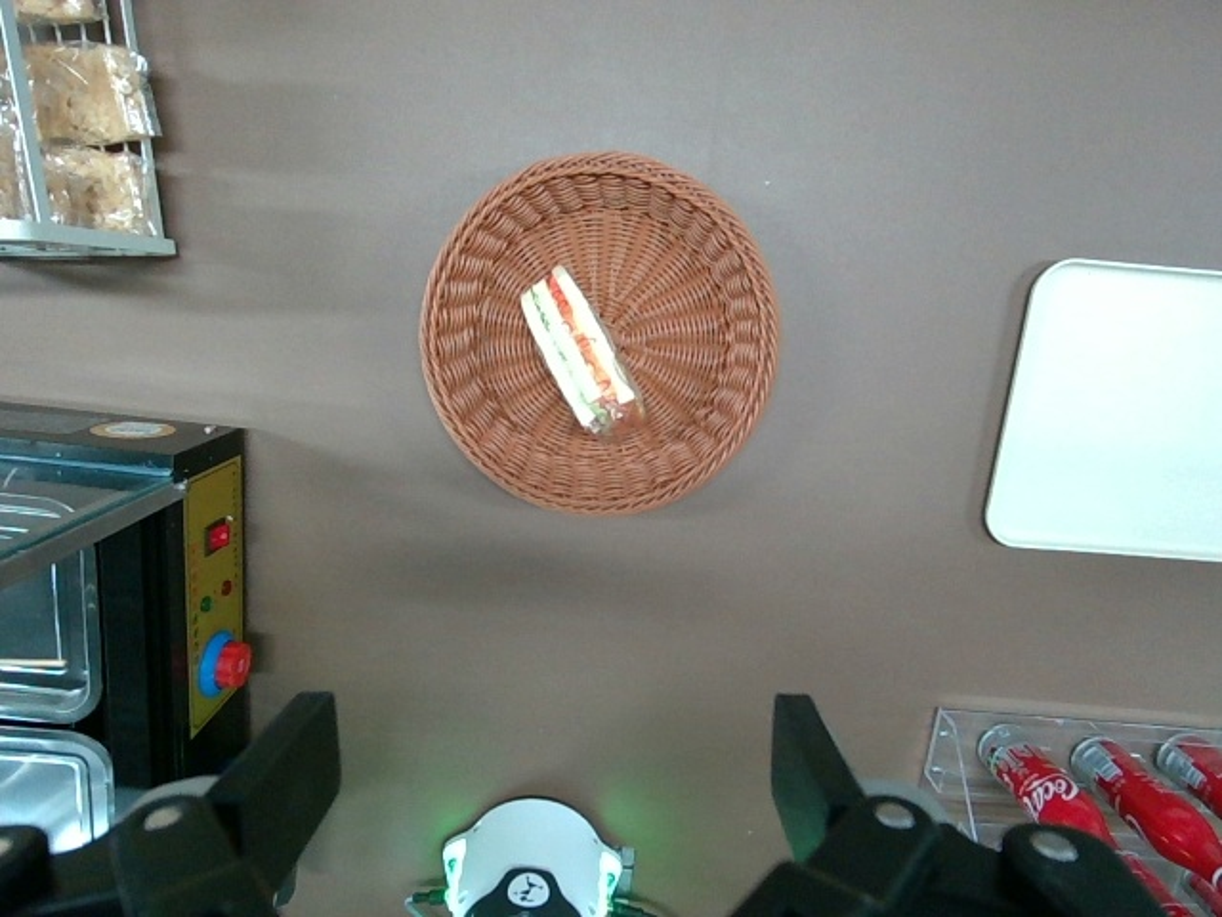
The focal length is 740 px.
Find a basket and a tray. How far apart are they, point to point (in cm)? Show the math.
Basket: at (478, 411), depth ~ 64.1 cm
Tray: at (1117, 411), depth ~ 67.8 cm
Difference in the image plane ~ 58.2 cm
Depth difference = 67.8 - 64.1 = 3.7 cm
Total distance = sqrt(difference in the image plane**2 + depth difference**2) = sqrt(58.2**2 + 3.7**2) = 58.3 cm
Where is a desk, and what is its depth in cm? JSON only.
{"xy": [877, 153], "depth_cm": 62.4}
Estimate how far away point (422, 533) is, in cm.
70.0
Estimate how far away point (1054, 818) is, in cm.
64.2
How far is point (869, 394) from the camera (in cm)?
67.3
